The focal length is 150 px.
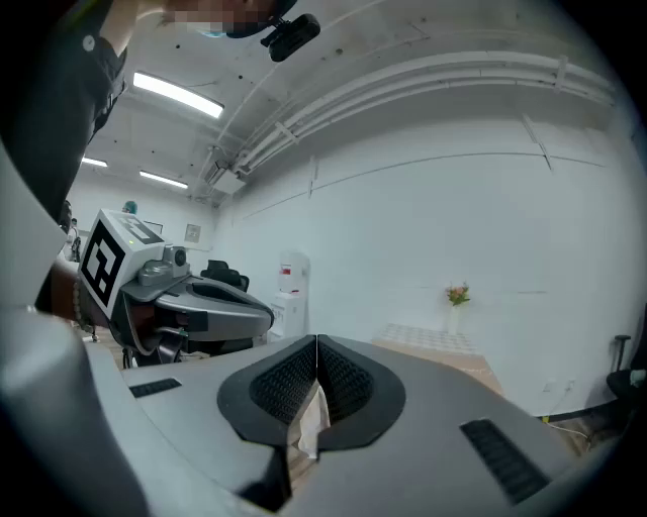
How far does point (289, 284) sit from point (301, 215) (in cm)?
85.0

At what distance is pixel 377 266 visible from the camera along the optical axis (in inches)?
47.72

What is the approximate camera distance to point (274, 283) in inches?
77.72

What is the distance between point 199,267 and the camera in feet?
12.355

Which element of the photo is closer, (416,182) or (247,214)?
(416,182)

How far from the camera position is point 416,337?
0.788 metres

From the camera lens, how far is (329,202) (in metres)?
1.604

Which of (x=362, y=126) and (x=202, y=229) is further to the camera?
(x=202, y=229)

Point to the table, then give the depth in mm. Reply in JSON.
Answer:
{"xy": [434, 339], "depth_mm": 734}

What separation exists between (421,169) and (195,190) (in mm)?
4820

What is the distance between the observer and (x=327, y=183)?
1.660 metres

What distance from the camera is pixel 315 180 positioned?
177.3 cm

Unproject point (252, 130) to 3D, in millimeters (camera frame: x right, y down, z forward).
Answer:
(-1167, -2074, 1951)

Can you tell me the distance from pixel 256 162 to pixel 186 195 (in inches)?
126.81

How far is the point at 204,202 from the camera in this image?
3797 millimetres

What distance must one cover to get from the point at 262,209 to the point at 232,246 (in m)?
1.249

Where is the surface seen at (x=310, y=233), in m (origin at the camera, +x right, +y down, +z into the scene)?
(-0.141, -0.260, 1.696)

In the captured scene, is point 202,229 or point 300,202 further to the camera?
point 202,229
